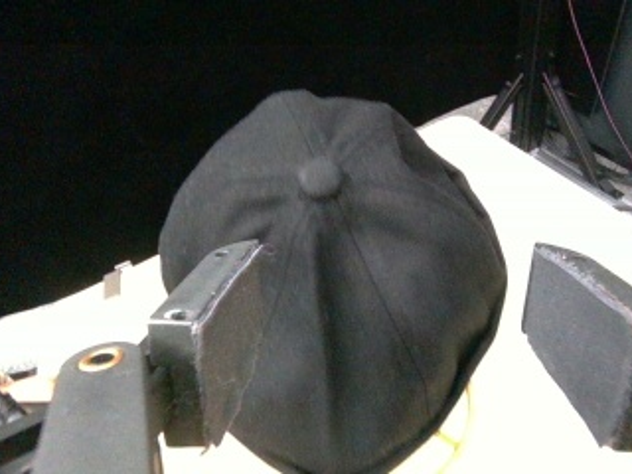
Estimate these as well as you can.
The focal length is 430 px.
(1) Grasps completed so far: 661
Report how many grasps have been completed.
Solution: 661 grasps
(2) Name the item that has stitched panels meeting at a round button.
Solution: It is a cap.
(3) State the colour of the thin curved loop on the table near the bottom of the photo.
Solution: The thin curved loop is yellow.
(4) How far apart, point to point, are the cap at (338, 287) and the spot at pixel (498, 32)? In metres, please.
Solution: 1.35 meters
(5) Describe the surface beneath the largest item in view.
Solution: A white tabletop.
